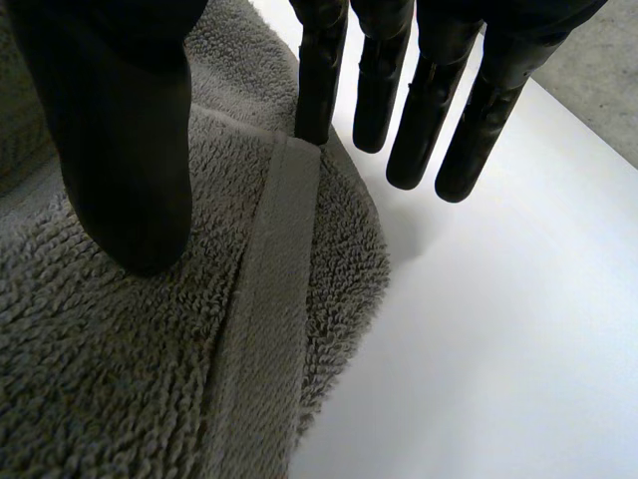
The spot at (571,377) appears at a camera distance of 0.271 meters.
The distance from the camera to the spot at (601,49) is 0.443 meters.
From where the picture was taken, the spot at (499,205) is about 0.330 meters away.
Of the spot at (511,142) and the spot at (444,242), the one nearer the lens is the spot at (444,242).
The range from the camera to the spot at (495,249) is 0.307 meters.
From where the picture was taken, the spot at (536,114) is about 0.426 meters away.
